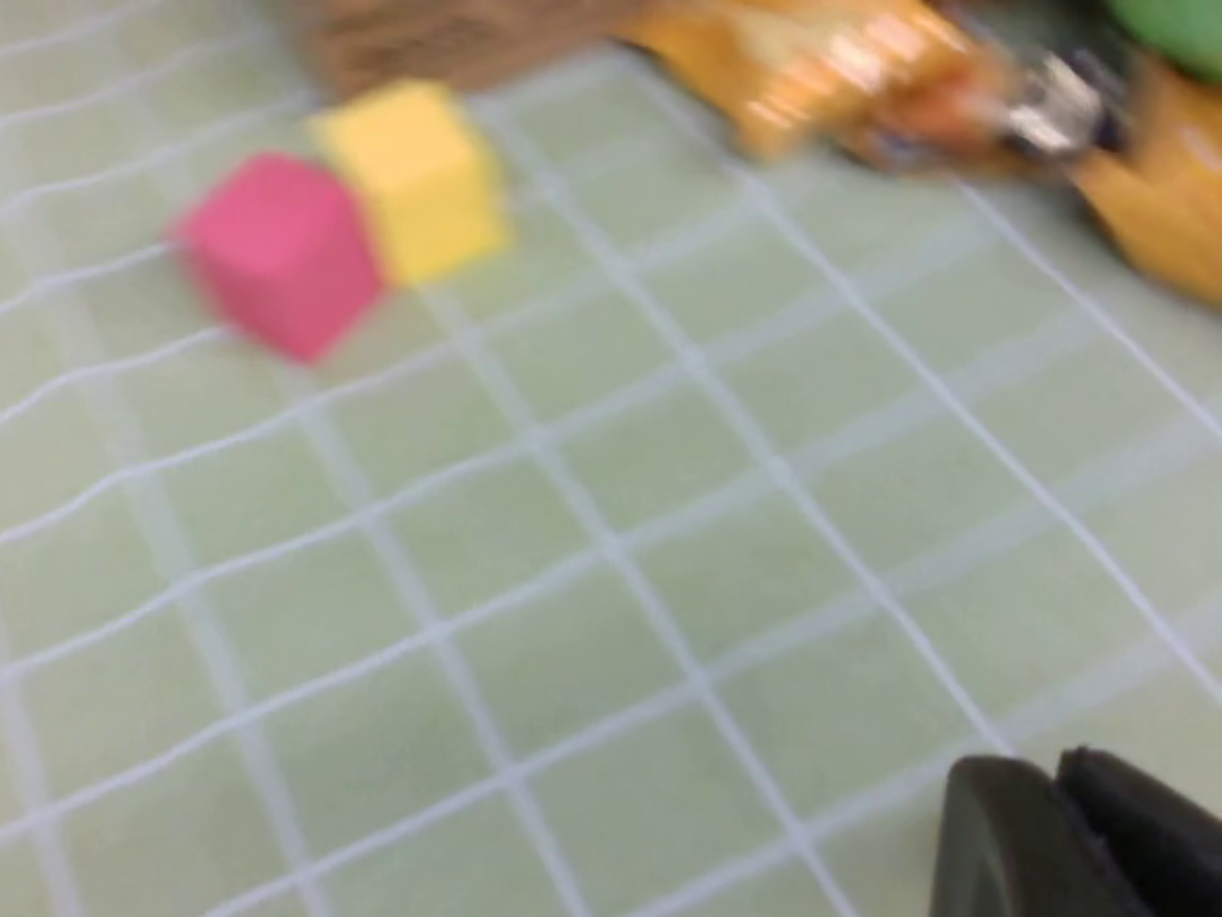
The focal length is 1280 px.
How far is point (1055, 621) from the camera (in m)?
0.308
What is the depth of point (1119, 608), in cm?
30.8
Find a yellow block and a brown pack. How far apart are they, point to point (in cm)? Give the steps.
Yellow block: at (409, 153), depth: about 36.1 cm
Brown pack: at (363, 43), depth: about 39.9 cm
Difference in the image plane: about 4.9 cm
Depth difference = 39.9 - 36.1 = 3.8 cm
Total distance = sqrt(difference in the image plane^2 + depth difference^2) = sqrt(4.9^2 + 3.8^2) = 6.2 cm
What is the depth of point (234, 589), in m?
0.329
